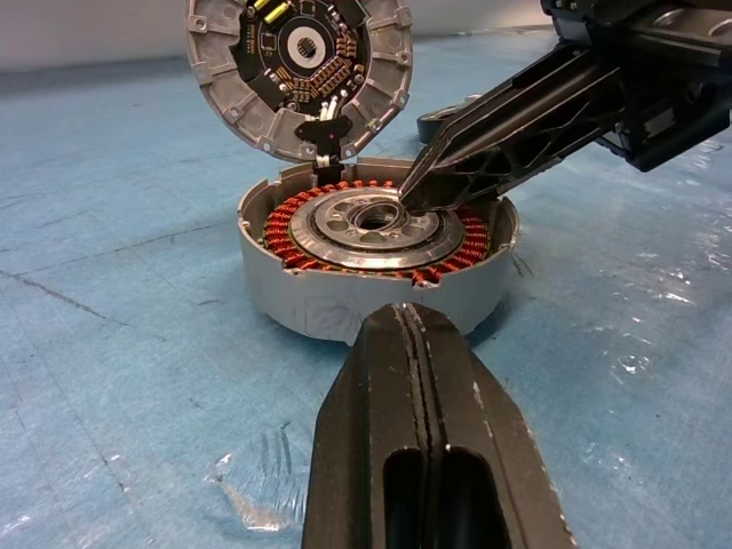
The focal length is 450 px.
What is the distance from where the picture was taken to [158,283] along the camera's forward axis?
171 millimetres

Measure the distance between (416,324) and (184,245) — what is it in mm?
141

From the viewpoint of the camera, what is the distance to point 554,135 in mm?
132

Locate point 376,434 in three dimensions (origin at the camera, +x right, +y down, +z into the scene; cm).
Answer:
(0.2, 2.1, 6.1)

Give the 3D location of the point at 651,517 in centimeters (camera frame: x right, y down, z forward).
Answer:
(6.5, 5.4, 10.0)

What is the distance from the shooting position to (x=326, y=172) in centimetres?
18.4

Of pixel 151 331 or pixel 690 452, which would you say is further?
pixel 151 331

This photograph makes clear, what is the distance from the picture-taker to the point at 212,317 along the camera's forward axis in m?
0.155

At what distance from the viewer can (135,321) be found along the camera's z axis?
0.152 meters

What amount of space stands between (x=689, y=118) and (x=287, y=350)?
0.455ft

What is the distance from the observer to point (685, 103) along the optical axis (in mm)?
128

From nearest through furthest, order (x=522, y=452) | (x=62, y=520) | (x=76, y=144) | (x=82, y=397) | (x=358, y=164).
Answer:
(x=522, y=452) < (x=62, y=520) < (x=82, y=397) < (x=358, y=164) < (x=76, y=144)

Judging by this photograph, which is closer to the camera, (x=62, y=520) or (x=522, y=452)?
(x=522, y=452)

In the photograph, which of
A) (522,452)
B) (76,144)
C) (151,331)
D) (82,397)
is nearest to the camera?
(522,452)

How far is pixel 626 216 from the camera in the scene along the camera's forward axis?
0.748 ft

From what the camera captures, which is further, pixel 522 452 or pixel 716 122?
pixel 716 122

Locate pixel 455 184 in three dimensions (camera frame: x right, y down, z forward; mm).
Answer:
(29, -29, 141)

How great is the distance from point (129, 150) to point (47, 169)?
4.8cm

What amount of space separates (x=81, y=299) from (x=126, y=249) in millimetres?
34

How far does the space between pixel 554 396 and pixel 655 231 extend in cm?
13.5

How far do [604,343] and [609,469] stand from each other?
5.0 centimetres

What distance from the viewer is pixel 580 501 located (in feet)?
0.338

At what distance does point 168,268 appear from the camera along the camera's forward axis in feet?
0.587
